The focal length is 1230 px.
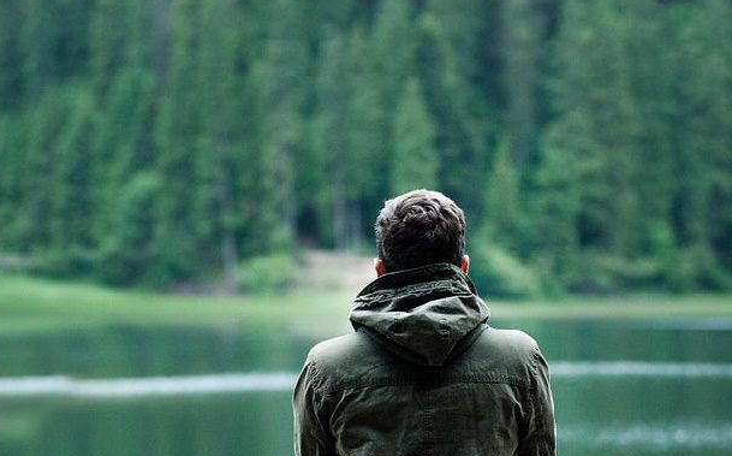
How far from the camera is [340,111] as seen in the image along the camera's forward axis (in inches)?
1534

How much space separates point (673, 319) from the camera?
29.8 m

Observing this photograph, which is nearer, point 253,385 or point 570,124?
point 253,385

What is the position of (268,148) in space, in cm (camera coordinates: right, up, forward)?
(-302, 246, 3829)

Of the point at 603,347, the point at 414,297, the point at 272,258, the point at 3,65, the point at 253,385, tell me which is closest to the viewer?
the point at 414,297

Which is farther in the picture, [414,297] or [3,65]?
[3,65]

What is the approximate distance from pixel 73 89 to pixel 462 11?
44.8 ft

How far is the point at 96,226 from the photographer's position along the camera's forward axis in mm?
38830

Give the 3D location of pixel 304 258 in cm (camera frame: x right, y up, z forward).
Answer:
(-189, -93, 3786)

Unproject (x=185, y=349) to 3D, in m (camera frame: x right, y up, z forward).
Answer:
(-3.46, -2.33, 23.63)

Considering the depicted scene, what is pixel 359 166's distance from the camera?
37.8m

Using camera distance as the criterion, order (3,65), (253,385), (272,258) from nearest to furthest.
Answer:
1. (253,385)
2. (272,258)
3. (3,65)

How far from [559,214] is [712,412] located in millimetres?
21628

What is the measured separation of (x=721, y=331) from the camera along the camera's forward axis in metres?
26.3

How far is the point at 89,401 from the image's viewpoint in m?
18.3

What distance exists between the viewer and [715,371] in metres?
19.3

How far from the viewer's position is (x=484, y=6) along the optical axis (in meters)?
42.8

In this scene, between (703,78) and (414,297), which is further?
(703,78)

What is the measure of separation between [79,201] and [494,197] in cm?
1324

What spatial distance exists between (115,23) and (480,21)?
41.9ft

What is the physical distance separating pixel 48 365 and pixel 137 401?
4.99m

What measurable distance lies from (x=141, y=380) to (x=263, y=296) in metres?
15.5

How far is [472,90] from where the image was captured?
41804 mm
